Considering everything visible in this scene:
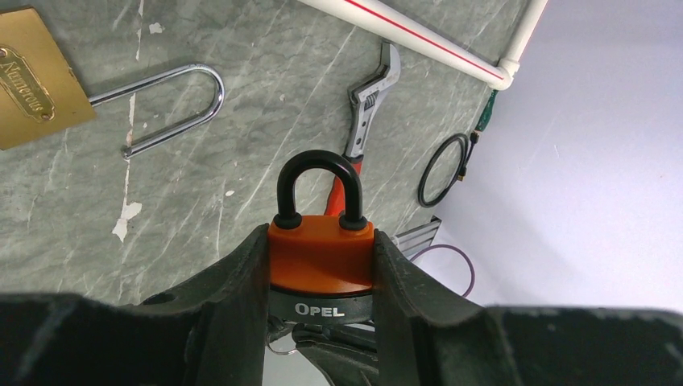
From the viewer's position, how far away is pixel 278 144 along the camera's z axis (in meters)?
0.32

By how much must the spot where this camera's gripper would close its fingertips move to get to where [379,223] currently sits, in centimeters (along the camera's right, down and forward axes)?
(7.0, 2.8, 41.6)

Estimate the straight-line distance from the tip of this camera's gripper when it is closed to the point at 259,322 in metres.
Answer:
0.05

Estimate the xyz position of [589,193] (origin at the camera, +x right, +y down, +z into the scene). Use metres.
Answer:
(0.435, -0.003, 0.600)

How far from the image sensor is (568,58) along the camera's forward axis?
23.72 inches

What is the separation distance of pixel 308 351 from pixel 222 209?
0.555ft

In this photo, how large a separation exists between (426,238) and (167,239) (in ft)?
1.97

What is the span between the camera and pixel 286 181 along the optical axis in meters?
0.13

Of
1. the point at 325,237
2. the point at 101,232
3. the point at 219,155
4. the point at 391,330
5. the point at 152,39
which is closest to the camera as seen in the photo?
the point at 391,330

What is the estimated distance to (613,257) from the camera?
0.59 meters

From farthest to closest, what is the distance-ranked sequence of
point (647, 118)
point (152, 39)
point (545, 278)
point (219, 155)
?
point (545, 278), point (647, 118), point (219, 155), point (152, 39)

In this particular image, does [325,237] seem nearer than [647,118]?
Yes

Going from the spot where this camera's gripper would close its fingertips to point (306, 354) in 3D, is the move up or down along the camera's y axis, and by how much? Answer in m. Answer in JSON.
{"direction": "down", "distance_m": 0.069}

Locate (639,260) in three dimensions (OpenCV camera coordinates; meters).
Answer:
(0.491, 0.108, 0.564)

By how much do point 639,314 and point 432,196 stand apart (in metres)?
0.67

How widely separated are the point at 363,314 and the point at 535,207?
62.9 cm

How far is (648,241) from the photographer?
55.5 cm

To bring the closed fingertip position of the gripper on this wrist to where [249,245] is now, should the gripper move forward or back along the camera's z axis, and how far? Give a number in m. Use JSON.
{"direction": "back", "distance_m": 0.030}

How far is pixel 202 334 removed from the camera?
6.8cm

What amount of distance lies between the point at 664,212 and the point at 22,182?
0.77m

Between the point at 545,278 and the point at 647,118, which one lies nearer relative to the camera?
the point at 647,118

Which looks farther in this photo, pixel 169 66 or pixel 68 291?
pixel 68 291

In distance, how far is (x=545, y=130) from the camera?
63.4 centimetres

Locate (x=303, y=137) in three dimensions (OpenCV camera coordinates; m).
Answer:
(-0.036, -0.056, 0.338)

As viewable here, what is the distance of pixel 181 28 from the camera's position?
0.698ft

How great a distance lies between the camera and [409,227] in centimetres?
67.7

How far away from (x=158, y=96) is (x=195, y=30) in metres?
0.05
